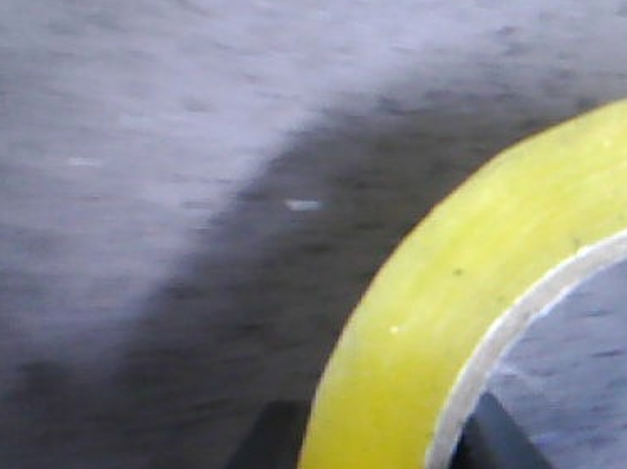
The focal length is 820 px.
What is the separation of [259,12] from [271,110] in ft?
0.060

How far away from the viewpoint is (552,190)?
90 millimetres

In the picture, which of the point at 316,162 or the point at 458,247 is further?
the point at 316,162

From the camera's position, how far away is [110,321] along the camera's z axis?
0.160 m

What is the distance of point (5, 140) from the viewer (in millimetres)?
165

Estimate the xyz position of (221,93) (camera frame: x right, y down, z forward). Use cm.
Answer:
(-1.7, -2.6, 15.7)

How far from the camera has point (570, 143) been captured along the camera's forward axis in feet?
0.296

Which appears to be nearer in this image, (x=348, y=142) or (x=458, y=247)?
(x=458, y=247)

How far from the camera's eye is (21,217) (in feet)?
0.539

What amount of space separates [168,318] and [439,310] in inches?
3.09

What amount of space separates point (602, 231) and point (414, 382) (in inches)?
1.06

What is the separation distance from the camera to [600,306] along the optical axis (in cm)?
14.3

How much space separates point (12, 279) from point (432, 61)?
0.089 m

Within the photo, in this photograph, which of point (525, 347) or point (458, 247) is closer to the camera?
point (458, 247)

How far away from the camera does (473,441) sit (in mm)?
93

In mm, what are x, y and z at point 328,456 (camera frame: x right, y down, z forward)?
(2, 25, 93)

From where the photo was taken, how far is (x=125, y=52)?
16.1 cm

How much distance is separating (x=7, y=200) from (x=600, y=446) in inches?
4.70

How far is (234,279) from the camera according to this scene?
0.156 metres

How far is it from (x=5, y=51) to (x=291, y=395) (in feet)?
0.279

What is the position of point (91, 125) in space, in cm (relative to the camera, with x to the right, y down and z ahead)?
(-4.1, -2.1, 16.2)
